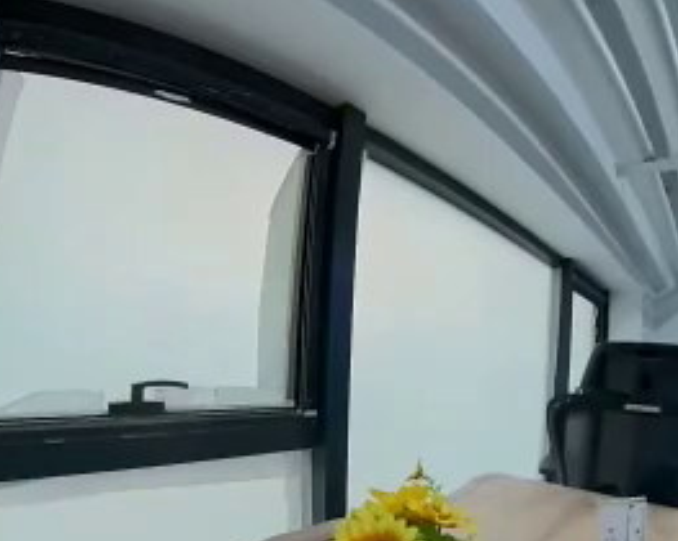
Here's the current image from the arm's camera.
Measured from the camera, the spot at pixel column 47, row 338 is 695mm away.
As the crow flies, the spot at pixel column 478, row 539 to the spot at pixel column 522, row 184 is 1259mm.
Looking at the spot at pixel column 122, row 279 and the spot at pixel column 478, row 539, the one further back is the spot at pixel column 122, row 279.
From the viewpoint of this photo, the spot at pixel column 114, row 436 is 669mm away.
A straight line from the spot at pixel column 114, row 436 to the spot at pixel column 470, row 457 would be 1291mm long.
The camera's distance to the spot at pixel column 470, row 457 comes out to 1382mm.
